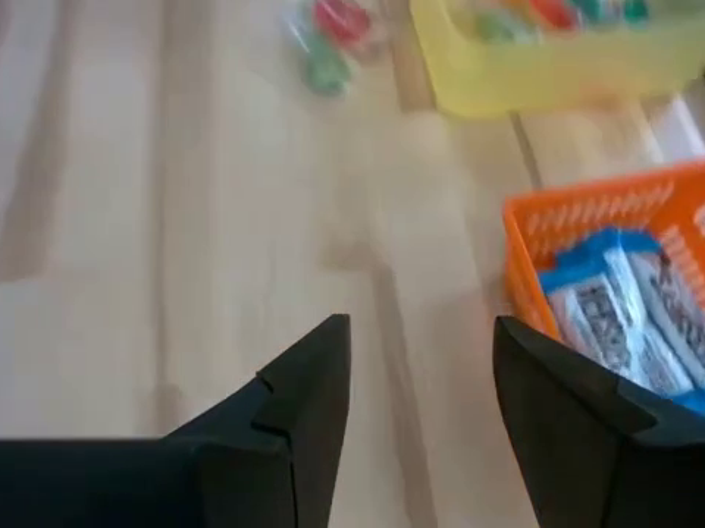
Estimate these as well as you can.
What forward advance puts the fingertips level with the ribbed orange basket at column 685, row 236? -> 13.3cm
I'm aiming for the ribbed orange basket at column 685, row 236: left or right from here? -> right
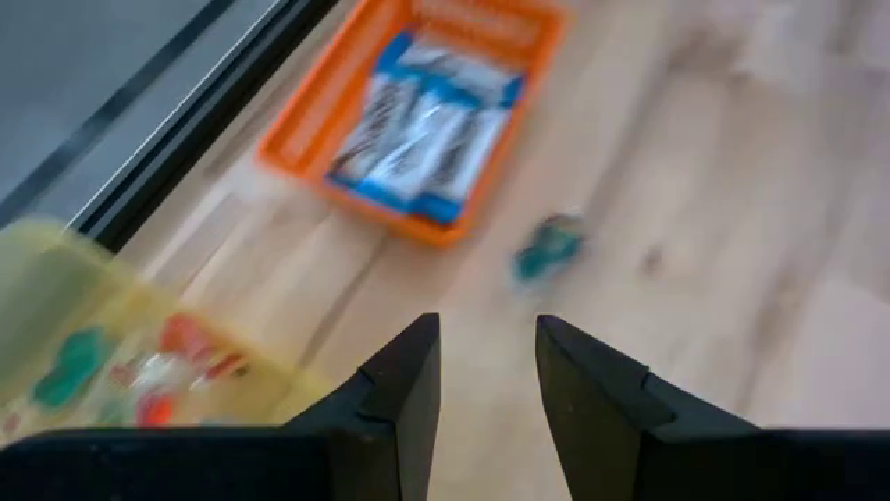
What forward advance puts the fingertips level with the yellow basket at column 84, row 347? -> 11.6cm
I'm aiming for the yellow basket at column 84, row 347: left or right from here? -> left
